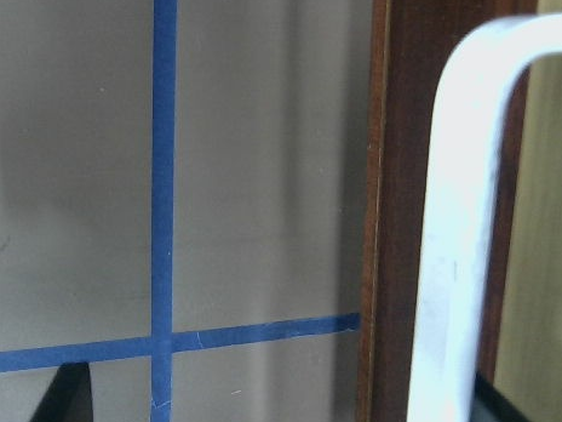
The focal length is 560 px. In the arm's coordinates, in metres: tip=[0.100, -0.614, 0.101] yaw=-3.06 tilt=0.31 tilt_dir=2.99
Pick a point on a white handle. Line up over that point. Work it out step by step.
White handle: at (482, 70)
Spot straight below the gripper: (176, 257)
Error right in the picture ≈ 0.040 m
Error up in the picture ≈ 0.084 m
Picture right, in the arm's axes = (cos(yaw), sin(yaw)) = (cos(-3.06), sin(-3.06)) = (-0.997, -0.082)
Picture up, in the arm's axes = (-sin(yaw), cos(yaw)) = (0.082, -0.997)
Move = error right * picture right + error up * picture up = 0.040 * (-0.997, -0.082) + 0.084 * (0.082, -0.997) = (-0.033, -0.087) m
Goal = tip + move = (0.100, -0.614) + (-0.033, -0.087) = (0.067, -0.701) m
Length of the move = sqrt((-0.033)^2 + (-0.087)^2) = 0.093 m
Lined up already (within 0.02 m)? 0.093 >= 0.02, so no
